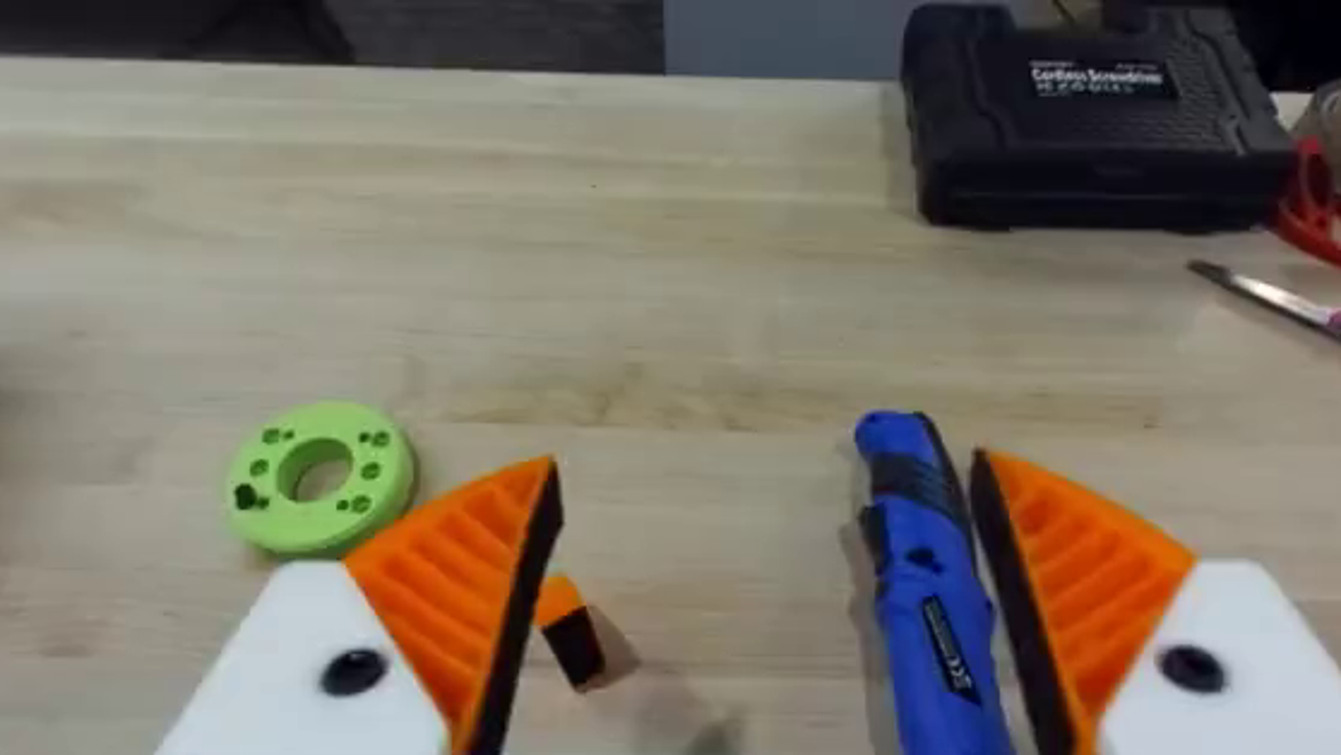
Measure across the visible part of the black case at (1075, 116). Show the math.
Actual size: about 23.0 cm
Opposite edges: (907, 116), (1274, 116)
Size in the image = 1274 - 907 = 367 px
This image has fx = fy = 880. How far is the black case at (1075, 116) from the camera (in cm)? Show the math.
Distance = focal length * actual size / size in the image = 880 * 23.0 / 367 = 55.1 cm
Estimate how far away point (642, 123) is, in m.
0.630
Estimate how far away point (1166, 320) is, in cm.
53.9
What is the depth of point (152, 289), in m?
0.537
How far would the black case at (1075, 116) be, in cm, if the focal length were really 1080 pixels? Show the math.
Distance = focal length * actual size / size in the image = 1080 * 23.0 / 367 = 67.7 cm
